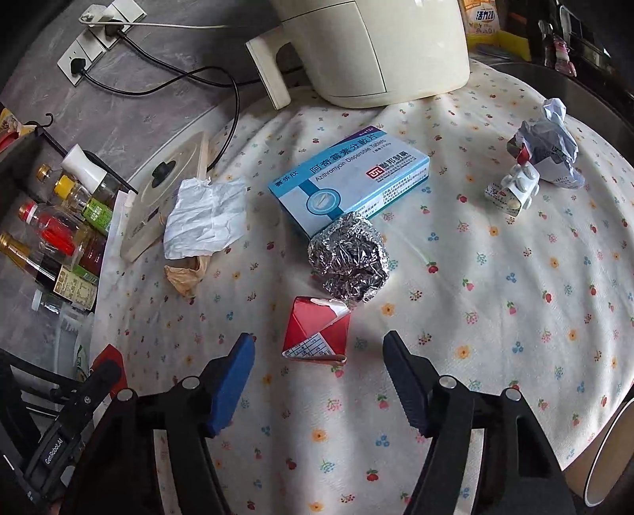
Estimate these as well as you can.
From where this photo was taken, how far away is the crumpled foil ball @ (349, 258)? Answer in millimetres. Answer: 119 mm
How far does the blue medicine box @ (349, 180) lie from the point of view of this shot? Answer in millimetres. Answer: 152 mm
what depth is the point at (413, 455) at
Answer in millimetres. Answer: 92 mm
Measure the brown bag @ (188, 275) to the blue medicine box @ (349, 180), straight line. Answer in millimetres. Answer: 147 mm
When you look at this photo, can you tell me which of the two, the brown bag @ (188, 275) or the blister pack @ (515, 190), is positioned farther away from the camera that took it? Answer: the brown bag
